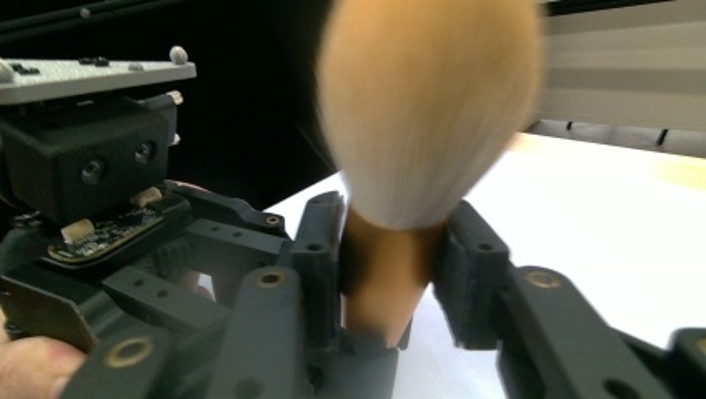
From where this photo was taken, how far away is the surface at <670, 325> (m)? 0.212 metres
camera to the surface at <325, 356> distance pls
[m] 0.091 metres
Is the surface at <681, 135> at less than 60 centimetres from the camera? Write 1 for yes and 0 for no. 0
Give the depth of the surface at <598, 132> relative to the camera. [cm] 173.6 centimetres
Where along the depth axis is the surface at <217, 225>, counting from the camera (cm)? 14.2 centimetres
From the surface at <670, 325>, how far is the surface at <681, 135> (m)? 1.660 metres
